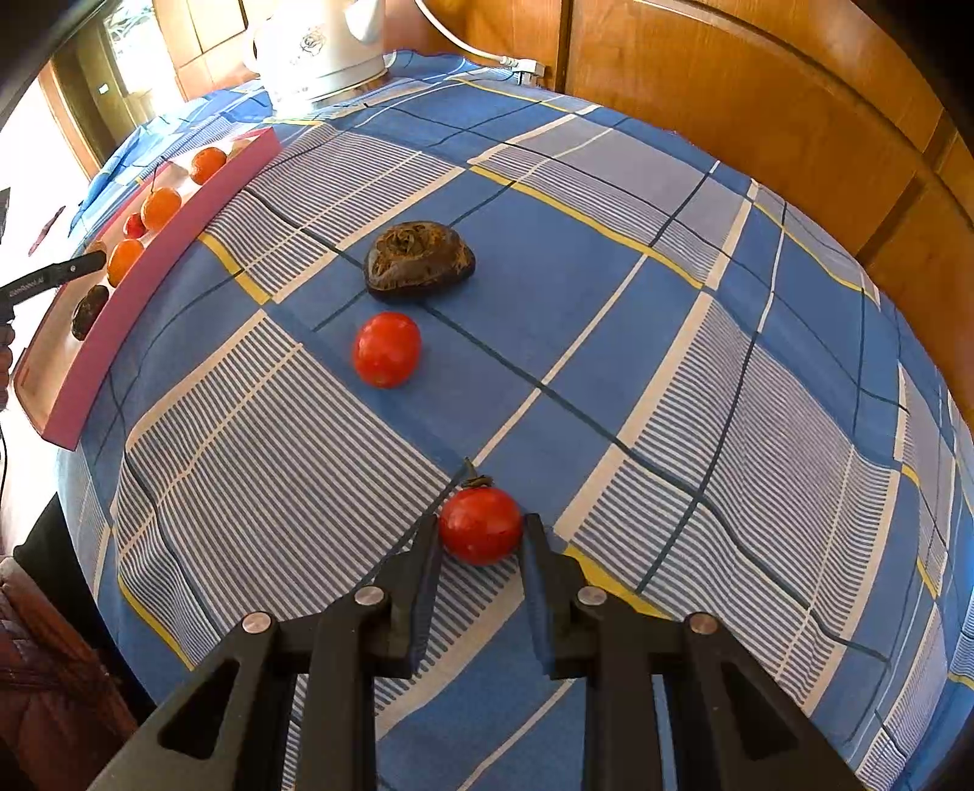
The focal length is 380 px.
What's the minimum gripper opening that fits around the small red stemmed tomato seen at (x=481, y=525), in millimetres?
Approx. 26 mm.
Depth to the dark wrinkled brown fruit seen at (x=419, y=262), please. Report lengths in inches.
Approx. 6 in.
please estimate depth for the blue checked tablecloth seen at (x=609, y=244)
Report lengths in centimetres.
Approx. 18 cm.
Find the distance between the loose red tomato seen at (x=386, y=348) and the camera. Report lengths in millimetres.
Approx. 131 mm.
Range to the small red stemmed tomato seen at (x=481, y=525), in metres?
Approx. 0.11 m.
